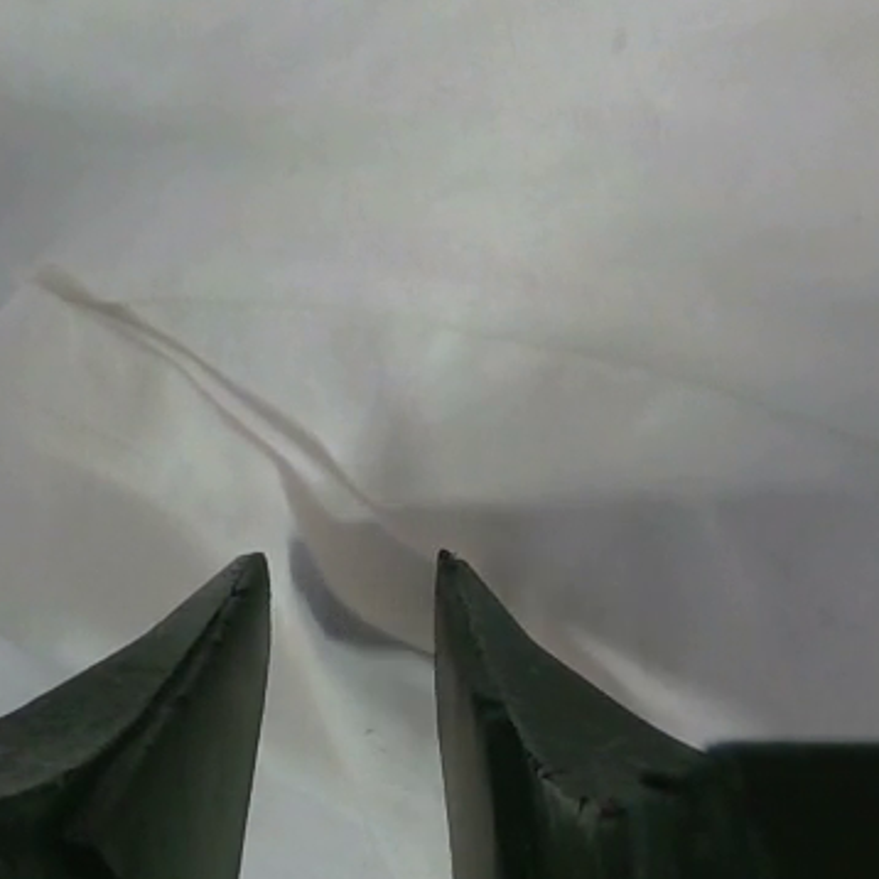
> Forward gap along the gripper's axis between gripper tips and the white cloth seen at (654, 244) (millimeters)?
25
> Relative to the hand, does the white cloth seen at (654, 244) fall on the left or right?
right
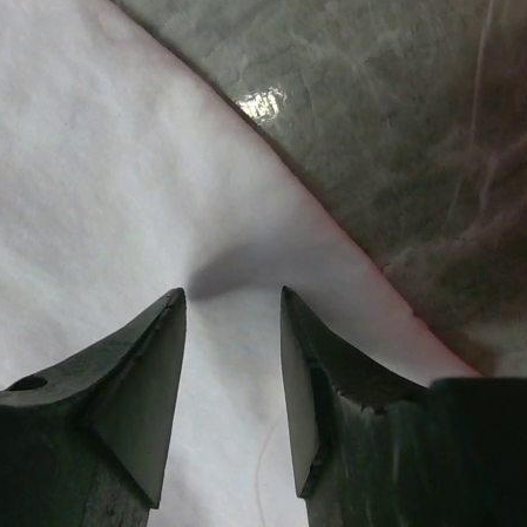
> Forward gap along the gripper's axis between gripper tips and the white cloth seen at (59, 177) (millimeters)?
36
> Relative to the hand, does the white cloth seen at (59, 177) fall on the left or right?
left
